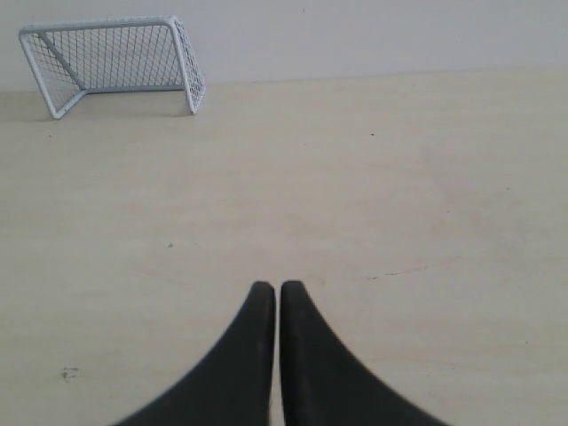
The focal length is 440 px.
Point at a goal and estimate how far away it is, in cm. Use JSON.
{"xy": [77, 59], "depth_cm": 63.3}
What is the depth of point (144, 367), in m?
0.30
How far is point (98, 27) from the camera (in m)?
0.53
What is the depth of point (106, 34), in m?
0.61
